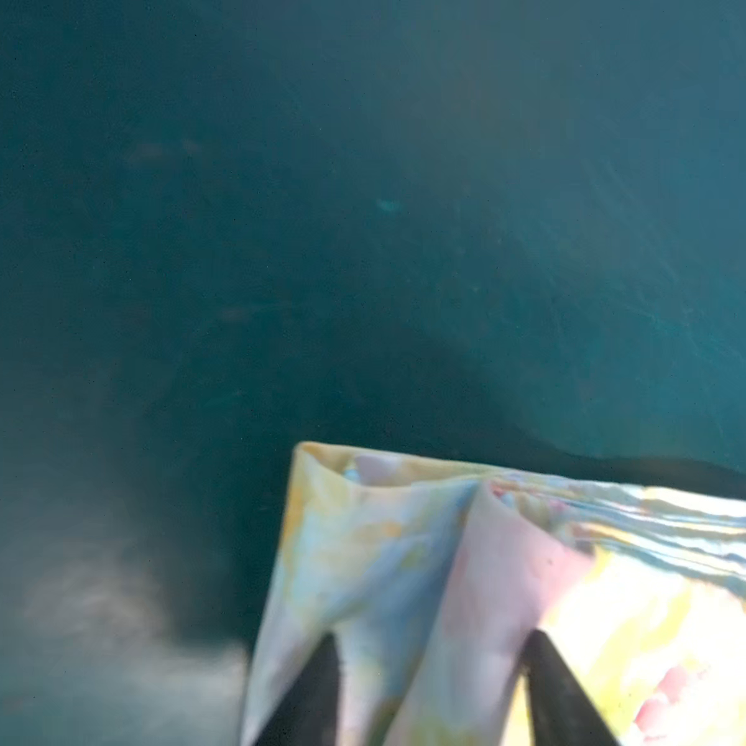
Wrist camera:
the cloth located at (704, 604) L-R distance from jaws (cm; use signs: + is left)	-8.6
